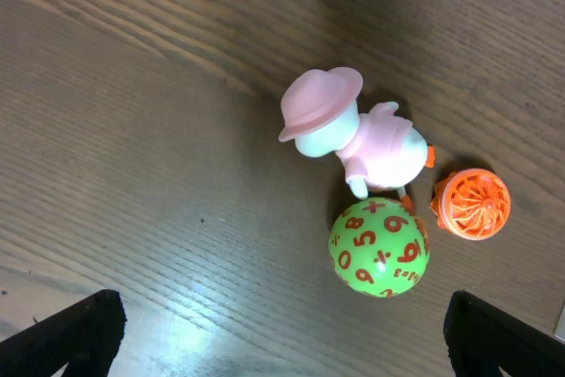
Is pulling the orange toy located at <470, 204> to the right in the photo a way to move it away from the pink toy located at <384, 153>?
yes
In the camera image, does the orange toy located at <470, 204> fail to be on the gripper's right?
no
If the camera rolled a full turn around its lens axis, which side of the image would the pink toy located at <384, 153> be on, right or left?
right
